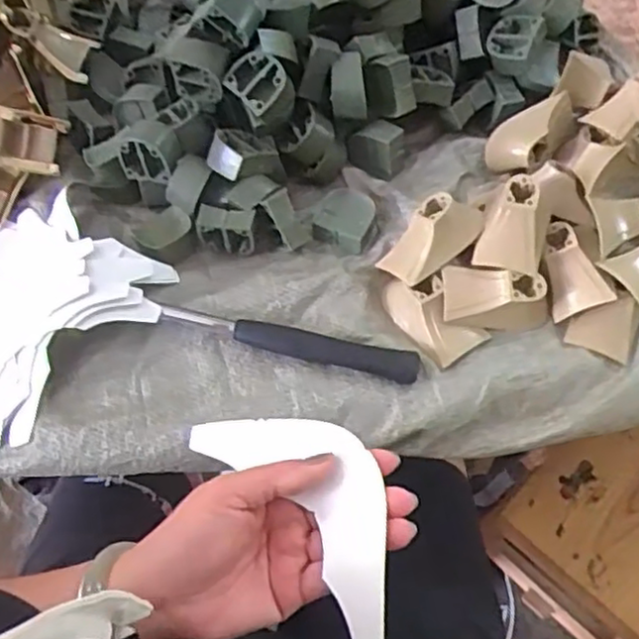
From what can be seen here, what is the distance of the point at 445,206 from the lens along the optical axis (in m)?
0.513

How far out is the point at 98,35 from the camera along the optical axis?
657 millimetres

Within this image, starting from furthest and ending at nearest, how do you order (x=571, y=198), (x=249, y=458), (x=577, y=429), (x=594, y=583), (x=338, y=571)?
(x=594, y=583) → (x=571, y=198) → (x=577, y=429) → (x=249, y=458) → (x=338, y=571)

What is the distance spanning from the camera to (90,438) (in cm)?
47.7

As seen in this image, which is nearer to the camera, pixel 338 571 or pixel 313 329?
pixel 338 571

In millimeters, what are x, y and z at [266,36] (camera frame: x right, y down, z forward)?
(-41, -218, 536)

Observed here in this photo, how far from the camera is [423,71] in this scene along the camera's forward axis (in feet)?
1.968

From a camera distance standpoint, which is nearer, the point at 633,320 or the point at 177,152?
the point at 633,320

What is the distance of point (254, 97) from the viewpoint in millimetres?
529

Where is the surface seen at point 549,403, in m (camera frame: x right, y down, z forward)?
(0.164, 0.060, 0.494)

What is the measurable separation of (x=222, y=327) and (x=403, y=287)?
140 mm

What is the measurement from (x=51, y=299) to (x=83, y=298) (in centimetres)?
3.2

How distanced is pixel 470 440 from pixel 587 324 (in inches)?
4.81

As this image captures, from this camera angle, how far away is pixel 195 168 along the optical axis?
0.550 m

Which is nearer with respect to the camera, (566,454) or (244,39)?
(244,39)

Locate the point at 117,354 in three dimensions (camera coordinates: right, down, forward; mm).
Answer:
(-150, 26, 514)

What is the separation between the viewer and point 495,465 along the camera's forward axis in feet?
3.847

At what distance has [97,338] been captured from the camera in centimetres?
50.8

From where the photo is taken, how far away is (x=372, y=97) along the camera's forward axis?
1.861ft

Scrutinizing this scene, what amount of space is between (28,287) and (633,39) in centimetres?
62.5

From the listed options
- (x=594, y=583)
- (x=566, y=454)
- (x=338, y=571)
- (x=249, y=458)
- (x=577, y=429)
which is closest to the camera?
(x=338, y=571)

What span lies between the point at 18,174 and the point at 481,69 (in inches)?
16.12

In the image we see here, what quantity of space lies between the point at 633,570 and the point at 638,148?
404 millimetres
